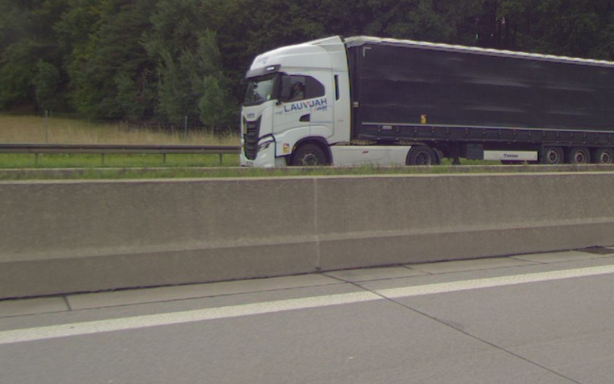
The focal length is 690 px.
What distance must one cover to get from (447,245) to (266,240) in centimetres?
229

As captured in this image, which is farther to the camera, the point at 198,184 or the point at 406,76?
the point at 406,76

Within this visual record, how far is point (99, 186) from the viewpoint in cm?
671

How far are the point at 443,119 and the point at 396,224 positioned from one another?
1406 centimetres

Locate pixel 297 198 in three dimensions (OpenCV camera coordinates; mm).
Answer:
(-85, 64, 7462)

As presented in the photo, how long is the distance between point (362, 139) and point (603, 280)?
1443 centimetres

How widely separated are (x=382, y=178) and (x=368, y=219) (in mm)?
497

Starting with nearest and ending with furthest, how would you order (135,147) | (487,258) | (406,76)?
(487,258), (406,76), (135,147)

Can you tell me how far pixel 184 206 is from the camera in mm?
7014

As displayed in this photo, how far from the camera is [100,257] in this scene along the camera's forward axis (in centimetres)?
669

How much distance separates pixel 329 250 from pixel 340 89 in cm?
1336

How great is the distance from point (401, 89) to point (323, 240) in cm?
1406

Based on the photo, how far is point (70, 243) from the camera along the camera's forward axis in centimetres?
662

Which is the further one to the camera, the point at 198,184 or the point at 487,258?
the point at 487,258

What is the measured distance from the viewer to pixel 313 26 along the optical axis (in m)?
72.1

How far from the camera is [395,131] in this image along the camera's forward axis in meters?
20.9

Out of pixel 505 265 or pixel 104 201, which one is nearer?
pixel 104 201

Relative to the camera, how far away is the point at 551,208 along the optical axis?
8.93 m

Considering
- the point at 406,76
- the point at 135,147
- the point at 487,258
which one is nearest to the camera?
the point at 487,258

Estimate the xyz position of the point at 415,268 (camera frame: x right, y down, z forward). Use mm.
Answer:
(1151, 778, 7260)

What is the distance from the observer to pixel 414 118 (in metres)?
21.0

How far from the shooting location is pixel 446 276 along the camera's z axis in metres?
6.79

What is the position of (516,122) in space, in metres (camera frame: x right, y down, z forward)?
(7.16, -2.25, 22.79)
